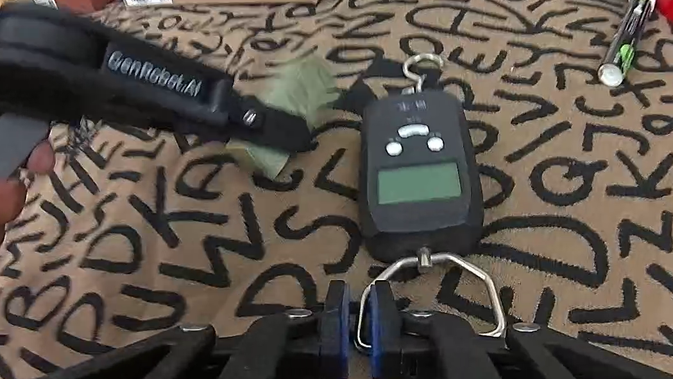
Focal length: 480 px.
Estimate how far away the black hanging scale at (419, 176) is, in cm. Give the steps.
Real size ≈ 4.6 cm
Edge pixels: (361, 162), (473, 152)
Size in pixels = √((473 − 361)² + (162 − 152)²) = 112 px
Depth = focal length × real size ÷ size in pixels = 480 × 4.6 ÷ 112 = 19.7 cm
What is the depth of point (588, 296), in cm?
15.7
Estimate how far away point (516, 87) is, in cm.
24.7
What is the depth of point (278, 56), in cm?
31.0
